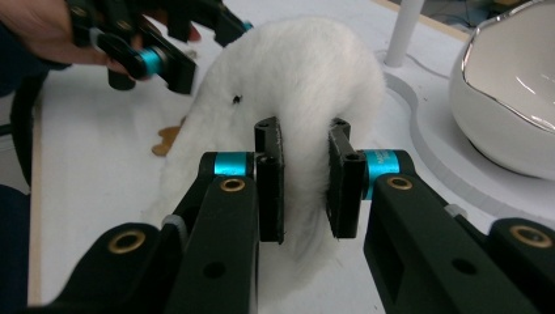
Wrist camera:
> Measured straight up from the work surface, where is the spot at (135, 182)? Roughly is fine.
0 cm
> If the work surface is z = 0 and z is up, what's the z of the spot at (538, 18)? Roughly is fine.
9 cm
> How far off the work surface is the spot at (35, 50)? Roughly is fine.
6 cm
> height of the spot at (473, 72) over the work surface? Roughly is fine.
7 cm
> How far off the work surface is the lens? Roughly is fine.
17 cm
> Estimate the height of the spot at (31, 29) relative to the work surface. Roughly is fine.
9 cm
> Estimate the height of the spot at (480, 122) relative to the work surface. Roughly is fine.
5 cm
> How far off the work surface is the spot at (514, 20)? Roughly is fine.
9 cm
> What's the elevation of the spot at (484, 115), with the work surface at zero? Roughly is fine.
6 cm
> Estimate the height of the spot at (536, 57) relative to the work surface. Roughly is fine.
7 cm
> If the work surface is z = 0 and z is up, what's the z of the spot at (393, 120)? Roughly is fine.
0 cm
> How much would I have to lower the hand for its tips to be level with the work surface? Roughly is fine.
9 cm
